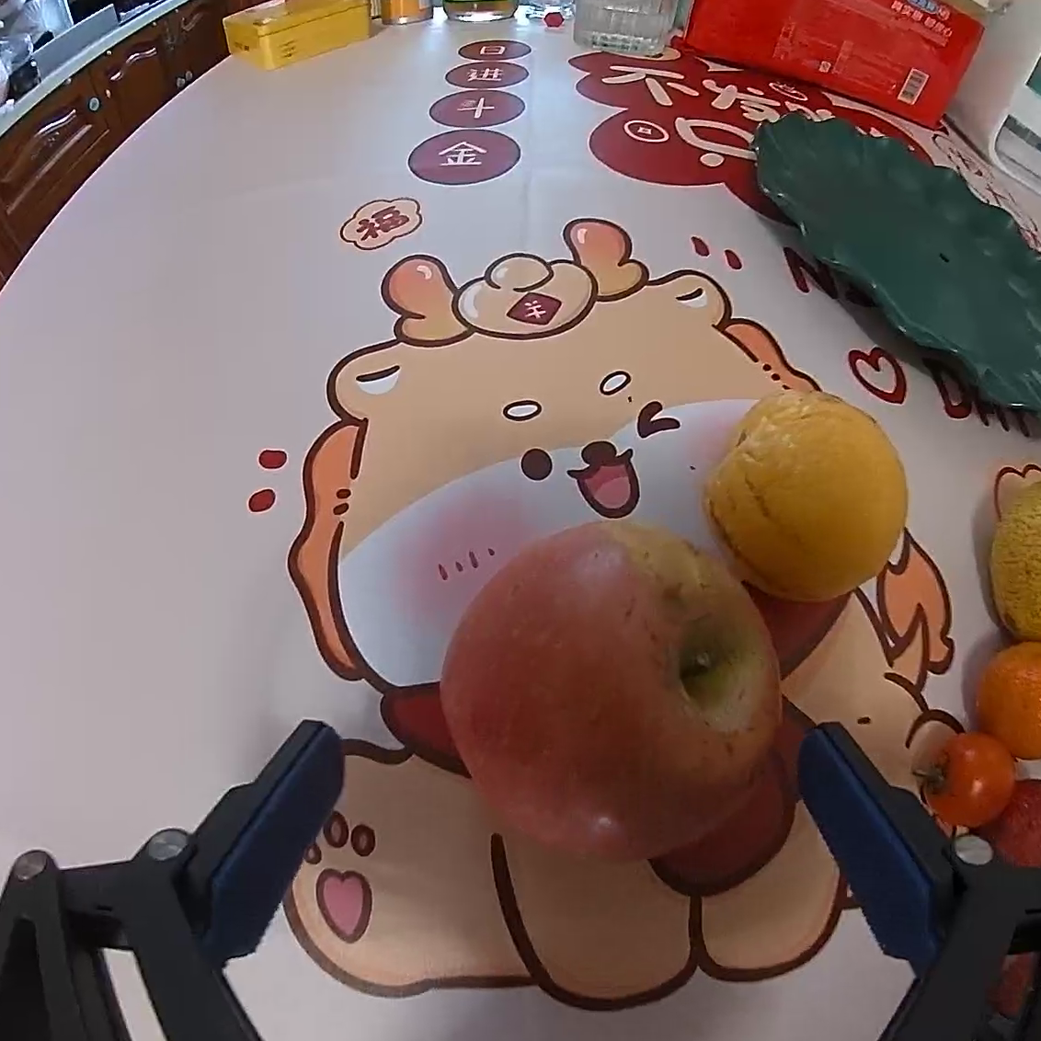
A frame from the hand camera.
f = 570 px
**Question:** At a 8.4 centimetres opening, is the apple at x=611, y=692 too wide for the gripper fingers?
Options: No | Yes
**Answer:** No

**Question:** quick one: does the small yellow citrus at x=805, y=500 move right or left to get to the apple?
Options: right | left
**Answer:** left

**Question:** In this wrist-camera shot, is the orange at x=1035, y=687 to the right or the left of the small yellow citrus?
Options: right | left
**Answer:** right

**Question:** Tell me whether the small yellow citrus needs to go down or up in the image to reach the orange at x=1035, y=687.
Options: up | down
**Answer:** down

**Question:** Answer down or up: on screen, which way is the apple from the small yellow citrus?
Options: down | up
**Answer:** down

